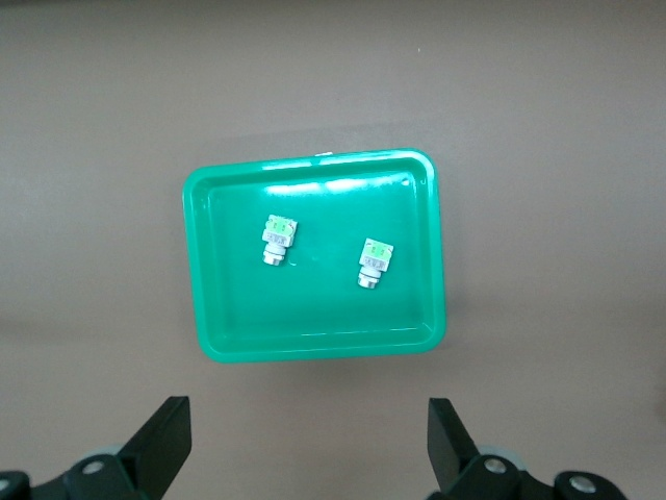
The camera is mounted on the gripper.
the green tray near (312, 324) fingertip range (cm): 39.8
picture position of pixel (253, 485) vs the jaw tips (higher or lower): lower
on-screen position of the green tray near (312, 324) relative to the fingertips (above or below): above
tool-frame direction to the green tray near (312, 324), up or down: down
